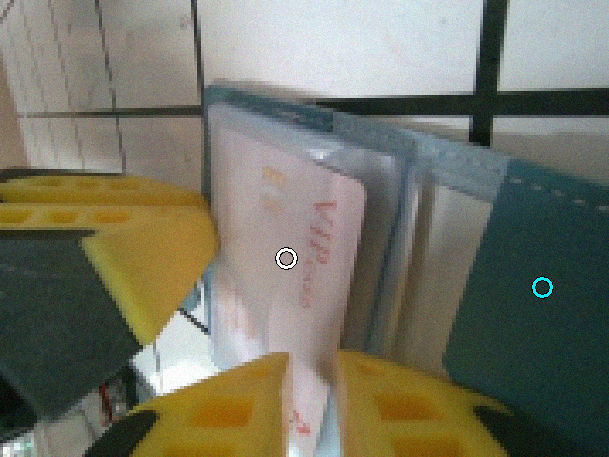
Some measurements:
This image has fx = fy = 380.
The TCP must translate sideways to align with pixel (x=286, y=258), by 0.7 cm to the left.
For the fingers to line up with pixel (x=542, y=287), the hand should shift 3.7 cm to the right.
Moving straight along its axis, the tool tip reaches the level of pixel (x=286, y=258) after 1.6 cm.
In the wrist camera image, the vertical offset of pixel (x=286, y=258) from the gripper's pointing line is 2.3 cm up.
